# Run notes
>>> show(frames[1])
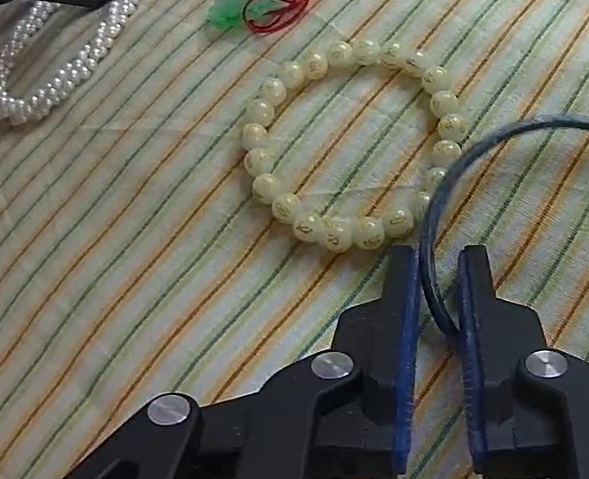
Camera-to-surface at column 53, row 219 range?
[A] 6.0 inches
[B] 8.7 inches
[A]
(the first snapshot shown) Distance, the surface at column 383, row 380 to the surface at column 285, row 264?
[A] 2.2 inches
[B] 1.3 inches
[A]
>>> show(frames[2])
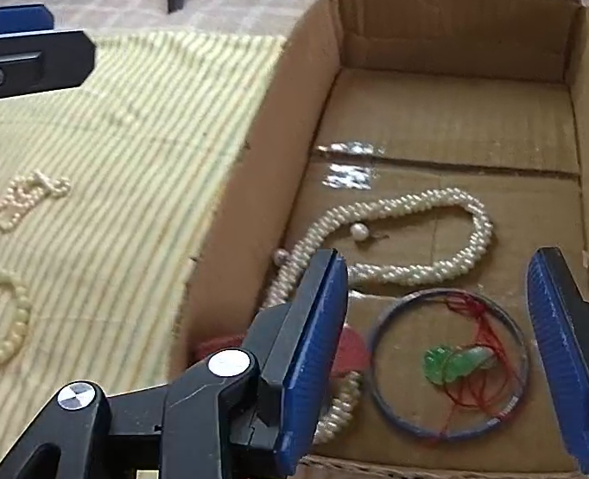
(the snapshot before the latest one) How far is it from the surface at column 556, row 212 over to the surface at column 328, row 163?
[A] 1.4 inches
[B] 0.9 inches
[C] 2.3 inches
[C]
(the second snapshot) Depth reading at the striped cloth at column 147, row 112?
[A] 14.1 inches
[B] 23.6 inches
[A]
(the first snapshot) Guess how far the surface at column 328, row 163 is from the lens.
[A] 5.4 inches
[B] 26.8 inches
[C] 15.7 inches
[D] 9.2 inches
[A]
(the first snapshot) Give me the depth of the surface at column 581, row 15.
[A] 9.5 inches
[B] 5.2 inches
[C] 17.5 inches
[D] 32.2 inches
[B]
